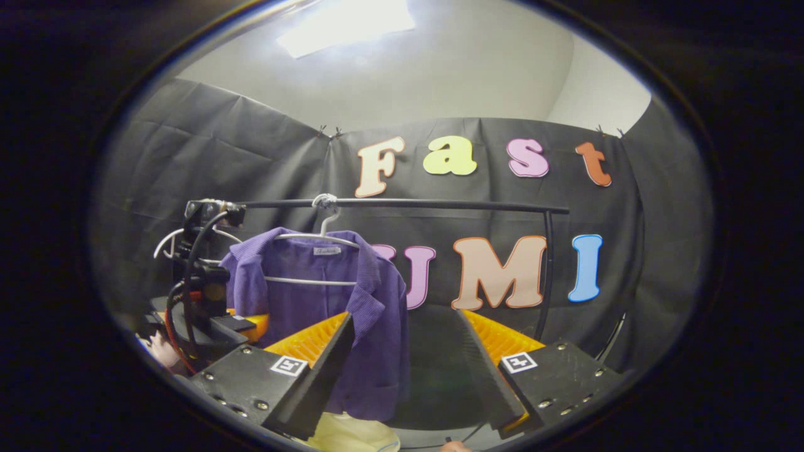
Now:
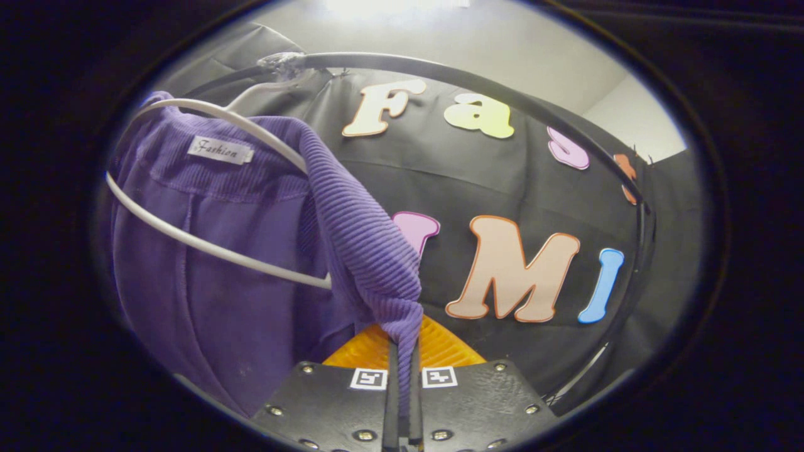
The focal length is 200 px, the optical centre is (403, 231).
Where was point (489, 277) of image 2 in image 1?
[476, 279]
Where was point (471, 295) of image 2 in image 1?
[466, 294]
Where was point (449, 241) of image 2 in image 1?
[444, 260]
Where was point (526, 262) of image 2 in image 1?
[502, 264]
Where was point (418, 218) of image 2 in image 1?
[420, 249]
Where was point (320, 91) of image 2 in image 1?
[325, 155]
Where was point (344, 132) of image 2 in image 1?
[356, 194]
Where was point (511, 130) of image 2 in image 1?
[475, 165]
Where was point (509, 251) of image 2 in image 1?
[486, 259]
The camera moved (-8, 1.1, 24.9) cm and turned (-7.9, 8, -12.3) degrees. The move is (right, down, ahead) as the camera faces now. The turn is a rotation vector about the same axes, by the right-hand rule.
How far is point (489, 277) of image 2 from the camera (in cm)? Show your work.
Same point in image 1: (476, 279)
Lens distortion: too large to triangulate
Depth by eye ≈ 43.2 cm
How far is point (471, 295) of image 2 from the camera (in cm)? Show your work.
Same point in image 1: (466, 294)
Lens distortion: too large to triangulate
Depth by eye ≈ 43.9 cm
